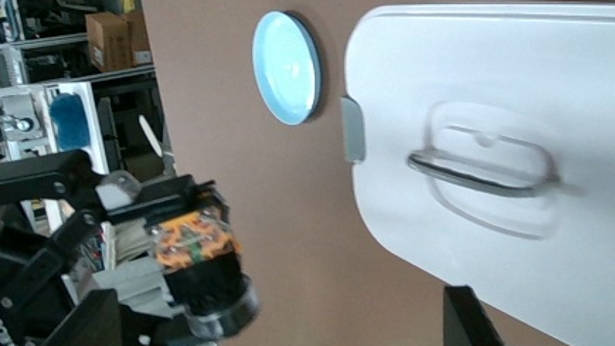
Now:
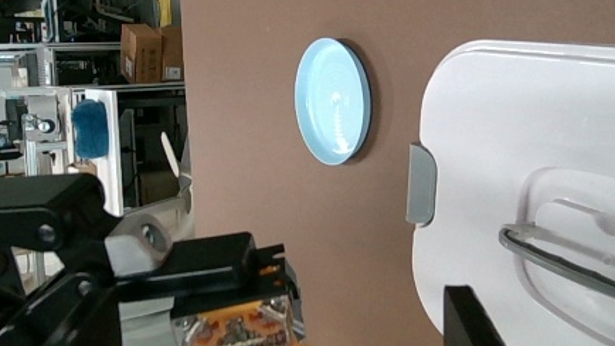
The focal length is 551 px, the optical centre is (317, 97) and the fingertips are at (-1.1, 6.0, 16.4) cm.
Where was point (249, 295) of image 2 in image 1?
[191, 209]
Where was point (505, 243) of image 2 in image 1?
[412, 165]
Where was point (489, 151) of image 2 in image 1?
[398, 95]
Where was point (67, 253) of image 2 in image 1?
[74, 199]
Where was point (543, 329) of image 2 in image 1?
[453, 228]
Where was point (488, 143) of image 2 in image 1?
[396, 89]
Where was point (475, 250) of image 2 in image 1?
[398, 176]
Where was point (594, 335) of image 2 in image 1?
[483, 224]
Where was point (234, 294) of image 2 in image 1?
[182, 210]
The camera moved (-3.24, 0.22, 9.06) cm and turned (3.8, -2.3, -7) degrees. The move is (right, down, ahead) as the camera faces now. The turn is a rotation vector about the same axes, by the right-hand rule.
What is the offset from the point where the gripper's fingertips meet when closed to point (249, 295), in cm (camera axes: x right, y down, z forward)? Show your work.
Same point in image 1: (191, 209)
Lens distortion: small
Without the rotation = (191, 209) rotated by (-3.8, 2.3, 7) degrees = (197, 231)
Disparity in y = 231 - 295 = -64 px
Pixels from centre = 231 - 97 = 134 px
Depth = (focal length · move down - pixels from centre · move ahead) / disparity = (551 · 0.22 - 134 · 9.06) / (-64) = (121.22 - 1214.04) / (-64) = -1092.82 / (-64) = 17.1 cm
Right of the camera = (x - centre x) · depth / focal length = (249 - 317) · 17.1 / 551 = -2.1 cm
Down from the camera = (y - centre y) · depth / focal length = (295 - 97) · 17.1 / 551 = 6.1 cm
Offset = (right, down, depth) - fingertips = (-2.1, 6.1, 17.1) - (-1.1, 6.0, 16.4) = (-1.0, 0.1, 0.7) cm
If I closed now, would that point be between the fingertips? maybe
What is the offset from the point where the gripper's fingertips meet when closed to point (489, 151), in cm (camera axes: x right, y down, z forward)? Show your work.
Same point in image 1: (398, 95)
Lens distortion: small
Without the rotation = (398, 95) rotated by (-3.8, 2.3, 7) degrees = (418, 143)
Disparity in x = 418 - 489 = -71 px
Pixels from centre = 418 - 317 = 101 px
Depth = (focal length · move right - pixels from centre · move ahead) / disparity = (551 · (-3.24) - 101 · 9.06) / (-71) = (-1785.24 - 915.06) / (-71) = -2700.3 / (-71) = 38.0 cm
Right of the camera = (x - centre x) · depth / focal length = (489 - 317) · 38.0 / 551 = 11.9 cm
Down from the camera = (y - centre y) · depth / focal length = (151 - 97) · 38.0 / 551 = 3.7 cm
Offset = (right, down, depth) - fingertips = (11.9, 3.7, 38.0) - (-1.1, 6.0, 16.4) = (13.0, -2.3, 21.6) cm
If I closed now, would that point be between the fingertips? no
